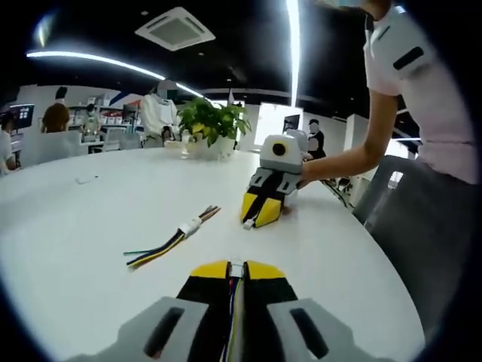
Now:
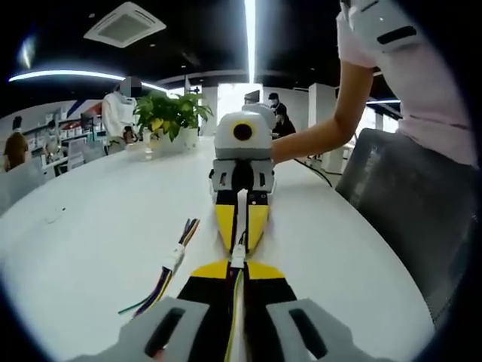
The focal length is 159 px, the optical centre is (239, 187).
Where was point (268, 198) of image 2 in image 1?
[285, 199]
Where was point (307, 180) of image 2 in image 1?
[327, 198]
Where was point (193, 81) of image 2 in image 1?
[236, 95]
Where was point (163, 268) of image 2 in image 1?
[178, 229]
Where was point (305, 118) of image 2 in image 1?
[341, 147]
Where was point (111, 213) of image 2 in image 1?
[141, 188]
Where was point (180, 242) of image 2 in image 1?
[199, 216]
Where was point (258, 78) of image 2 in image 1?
[300, 102]
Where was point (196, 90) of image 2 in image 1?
[239, 105]
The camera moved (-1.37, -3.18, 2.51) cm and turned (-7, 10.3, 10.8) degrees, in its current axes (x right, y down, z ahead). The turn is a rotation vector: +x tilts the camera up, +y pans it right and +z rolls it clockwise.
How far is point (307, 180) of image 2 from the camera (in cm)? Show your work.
Match in image 1: (327, 198)
Lens distortion: too large to triangulate
Depth by eye: about 37.8 cm
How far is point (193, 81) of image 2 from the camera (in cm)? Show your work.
Match in image 1: (236, 95)
Lens distortion: too large to triangulate
Depth by eye: about 465.5 cm
